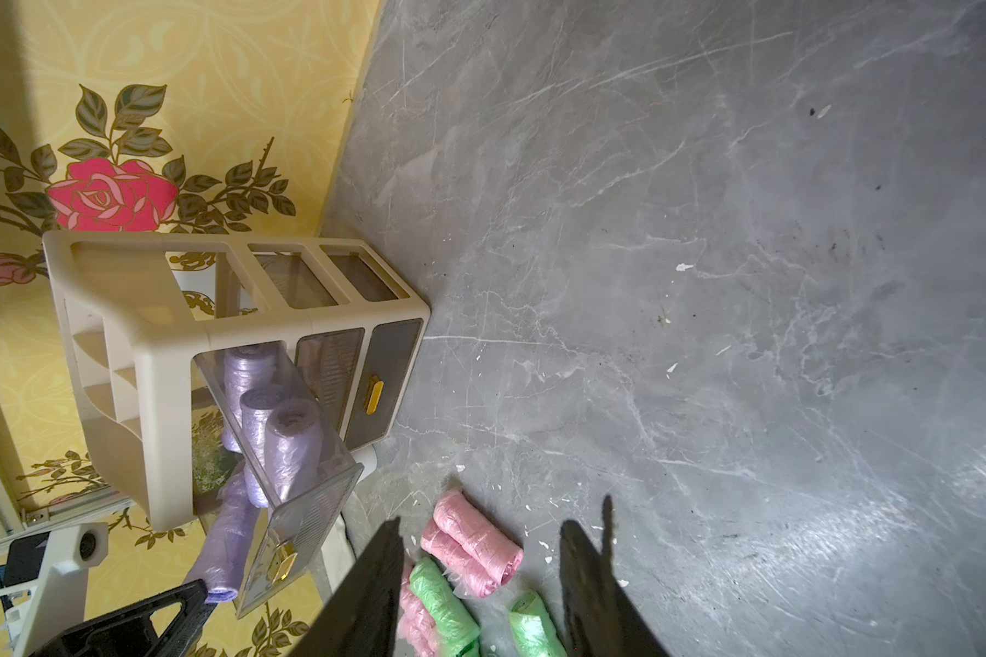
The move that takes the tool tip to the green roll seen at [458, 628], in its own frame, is 1.8 centimeters left, 39.3 centimeters down and 17.8 centimeters forward.
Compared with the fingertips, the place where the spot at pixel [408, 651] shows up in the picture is lower.
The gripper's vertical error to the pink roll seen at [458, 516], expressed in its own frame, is 26.4 centimeters down.
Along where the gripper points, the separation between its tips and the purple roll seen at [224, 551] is 13.0 centimeters.
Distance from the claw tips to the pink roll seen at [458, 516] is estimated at 34.2 centimeters.
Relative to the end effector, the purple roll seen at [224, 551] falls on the left.
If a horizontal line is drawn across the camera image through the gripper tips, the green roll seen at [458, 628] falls below it.
